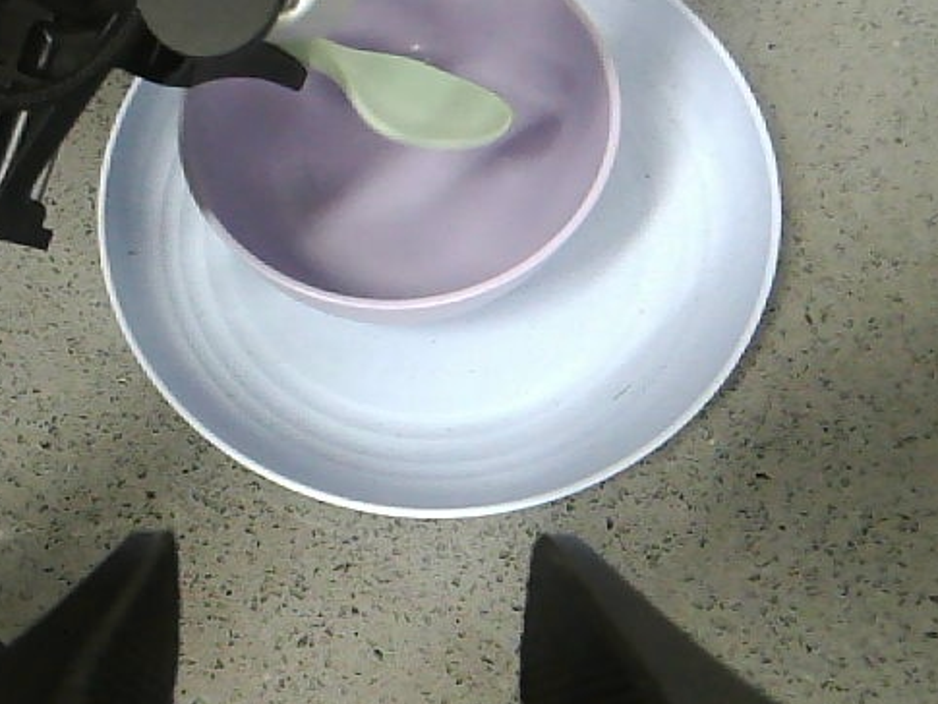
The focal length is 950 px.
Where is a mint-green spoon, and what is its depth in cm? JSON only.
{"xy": [407, 99], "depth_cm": 29.4}
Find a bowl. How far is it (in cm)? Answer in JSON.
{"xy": [378, 229], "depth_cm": 33.6}
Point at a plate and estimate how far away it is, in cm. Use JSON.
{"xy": [498, 409], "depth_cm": 31.4}
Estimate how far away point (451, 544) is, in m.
0.308
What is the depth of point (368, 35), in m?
0.335
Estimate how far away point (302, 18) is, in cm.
16.0
